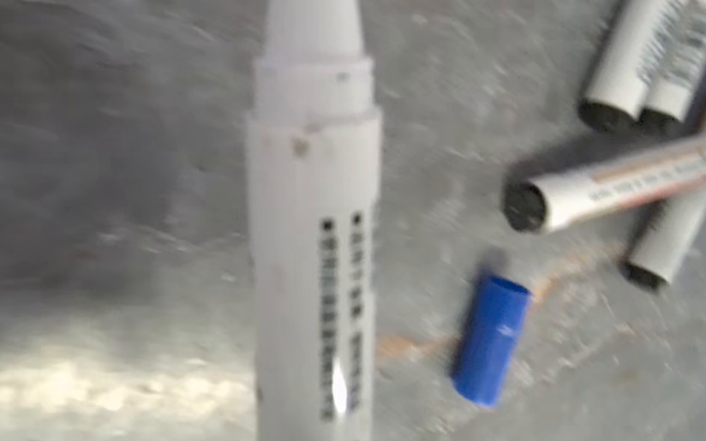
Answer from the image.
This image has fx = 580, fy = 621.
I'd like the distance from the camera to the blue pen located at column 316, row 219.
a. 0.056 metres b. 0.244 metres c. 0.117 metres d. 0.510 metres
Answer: a
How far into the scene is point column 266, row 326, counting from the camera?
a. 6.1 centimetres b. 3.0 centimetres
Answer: a
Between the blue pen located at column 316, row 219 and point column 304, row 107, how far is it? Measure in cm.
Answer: 1.0 centimetres
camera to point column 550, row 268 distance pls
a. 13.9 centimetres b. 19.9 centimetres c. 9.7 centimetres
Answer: b
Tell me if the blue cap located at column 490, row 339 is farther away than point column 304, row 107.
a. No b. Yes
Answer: b
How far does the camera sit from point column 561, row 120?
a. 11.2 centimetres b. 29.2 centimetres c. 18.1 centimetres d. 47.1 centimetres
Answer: c
